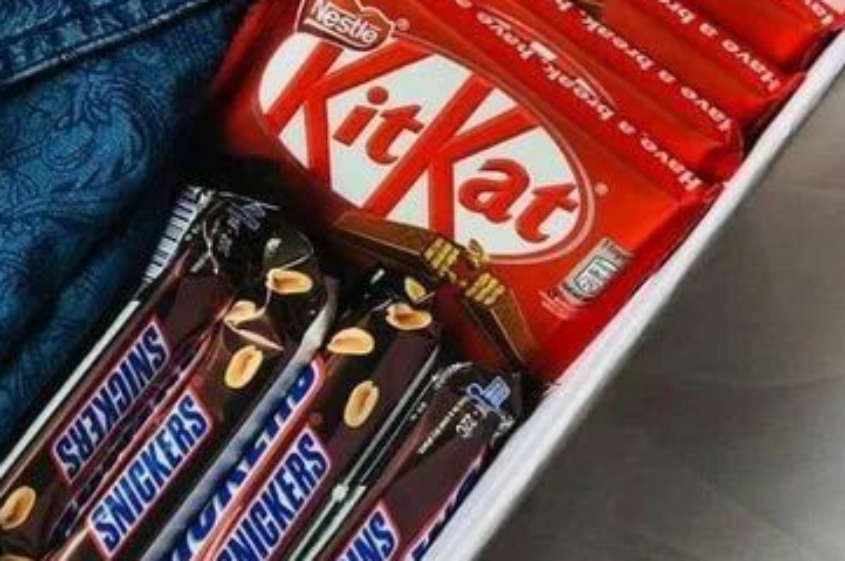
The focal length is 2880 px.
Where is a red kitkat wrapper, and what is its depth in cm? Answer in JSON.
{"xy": [450, 146], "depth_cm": 65.1}
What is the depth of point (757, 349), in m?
0.73
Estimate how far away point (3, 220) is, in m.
0.67
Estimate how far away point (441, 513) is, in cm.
63.4
